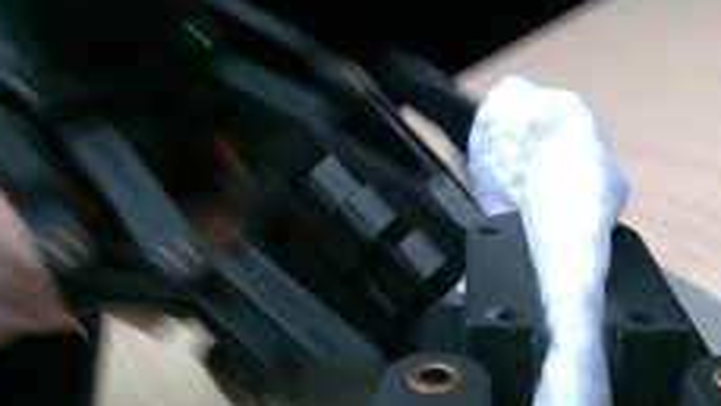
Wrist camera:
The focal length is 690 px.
the surface at (499, 357) camera depth: 74 millimeters
est. distance the surface at (665, 118) to the surface at (64, 17): 348 millimeters
direct distance the surface at (499, 357)–the surface at (319, 152): 105 millimeters
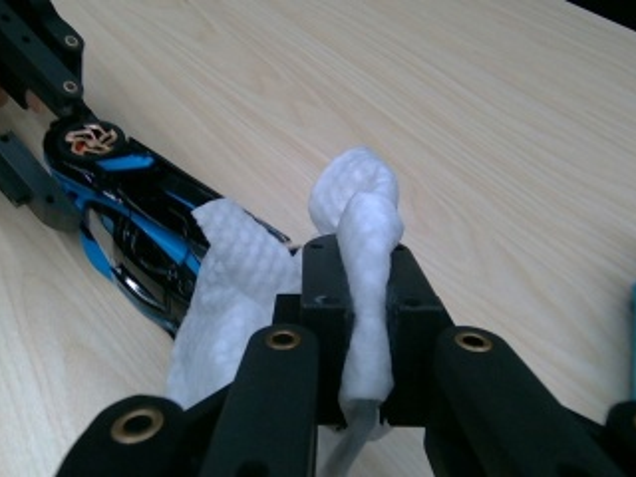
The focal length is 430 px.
the surface at (511, 94) camera depth: 320 millimeters
est. distance the surface at (495, 154) to the surface at (132, 342): 232 millimeters
direct distance the surface at (235, 261)–the surface at (273, 159): 139 millimeters
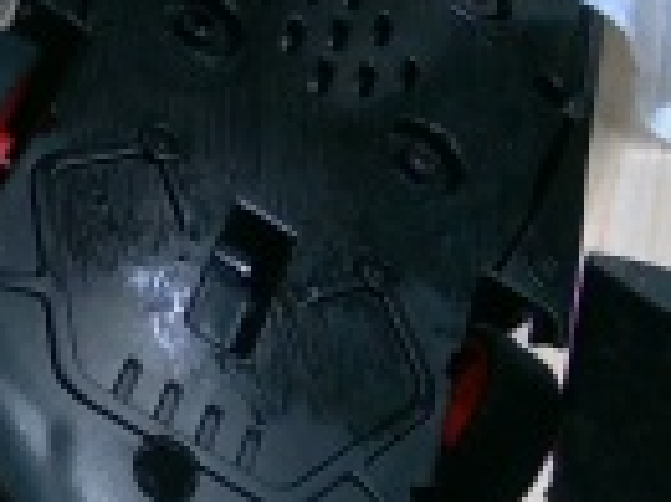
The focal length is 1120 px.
the surface at (376, 176) camera depth: 102 millimeters
est. distance the surface at (499, 458) to the surface at (12, 402): 41 millimeters
direct distance the surface at (376, 176)–the surface at (212, 381): 26 millimeters
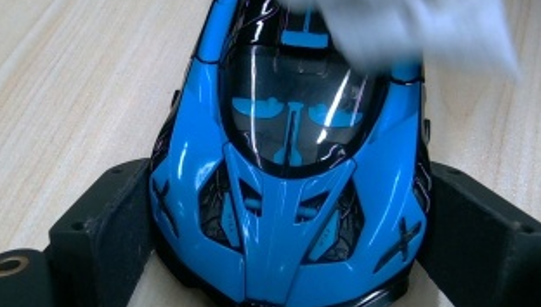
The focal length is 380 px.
the surface at (503, 292) camera depth: 67 millimeters
est. distance the surface at (503, 292) to the surface at (351, 266): 26 millimeters
direct distance the surface at (349, 40)–the surface at (61, 32): 118 millimeters
